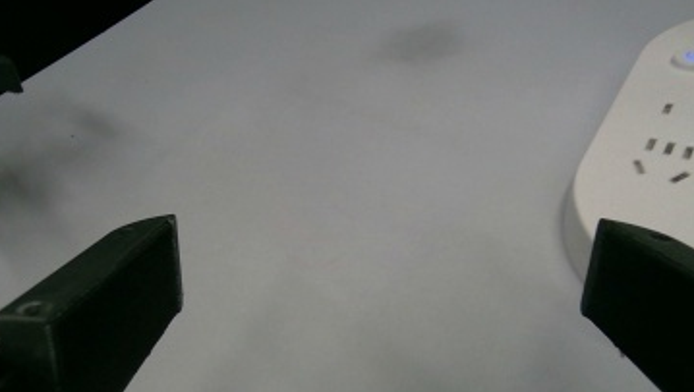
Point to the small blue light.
column 693, row 58
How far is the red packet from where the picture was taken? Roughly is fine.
I can't spot any red packet.
